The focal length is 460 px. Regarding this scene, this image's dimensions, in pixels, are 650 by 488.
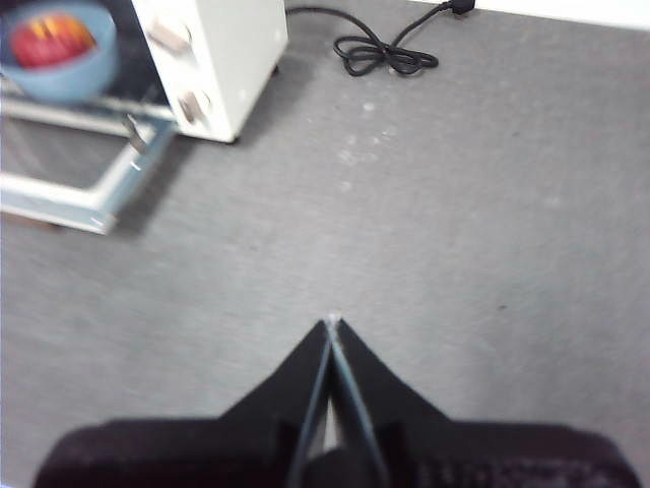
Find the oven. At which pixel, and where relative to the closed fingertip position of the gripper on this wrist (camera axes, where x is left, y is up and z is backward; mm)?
[218,56], offset (111, 208, -316)

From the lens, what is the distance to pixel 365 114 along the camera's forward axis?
590mm

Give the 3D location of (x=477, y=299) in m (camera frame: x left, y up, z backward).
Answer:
(-0.137, -0.054, -0.433)

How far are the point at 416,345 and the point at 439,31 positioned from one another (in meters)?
0.51

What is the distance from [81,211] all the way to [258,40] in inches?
10.64

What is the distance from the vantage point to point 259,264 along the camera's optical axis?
18.14 inches

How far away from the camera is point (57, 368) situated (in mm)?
401

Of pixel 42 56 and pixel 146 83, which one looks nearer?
pixel 42 56

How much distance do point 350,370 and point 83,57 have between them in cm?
47.6

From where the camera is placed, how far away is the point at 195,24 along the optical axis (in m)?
0.41

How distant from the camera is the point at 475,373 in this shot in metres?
0.39

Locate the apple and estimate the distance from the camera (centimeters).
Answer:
(52, 39), 43.7 centimeters

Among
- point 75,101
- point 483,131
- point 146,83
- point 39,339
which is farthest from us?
point 483,131

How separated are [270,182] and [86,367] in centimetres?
25.9

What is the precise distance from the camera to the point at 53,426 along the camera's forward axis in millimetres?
373

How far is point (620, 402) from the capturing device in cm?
37.5

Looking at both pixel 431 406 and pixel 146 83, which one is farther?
pixel 146 83

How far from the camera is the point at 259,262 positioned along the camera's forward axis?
0.46 m

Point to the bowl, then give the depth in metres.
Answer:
(63, 61), 0.439 metres

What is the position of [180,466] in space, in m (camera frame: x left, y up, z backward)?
(0.017, -0.025, -0.052)
